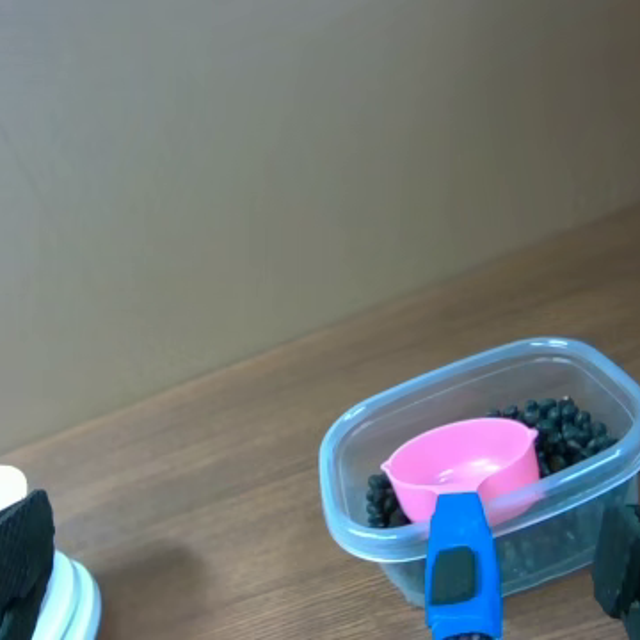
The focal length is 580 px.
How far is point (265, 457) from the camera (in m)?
0.46
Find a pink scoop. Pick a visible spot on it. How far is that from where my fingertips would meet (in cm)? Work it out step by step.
Where the fingertips would meet: at (332, 530), depth: about 9.5 cm
Pink scoop: at (472, 456), depth: about 29.2 cm
Ahead = object depth - fingertip depth = 29.2 - 9.5 = 19.7 cm
Right of the fingertips: about 7.0 cm
Down from the fingertips: about 3.5 cm
Total distance = sqrt(ahead^2 + right^2 + down^2) = sqrt(19.7^2 + 7.0^2 + 3.5^2) = 21.2 cm
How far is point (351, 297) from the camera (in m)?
0.63
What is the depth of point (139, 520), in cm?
45.4
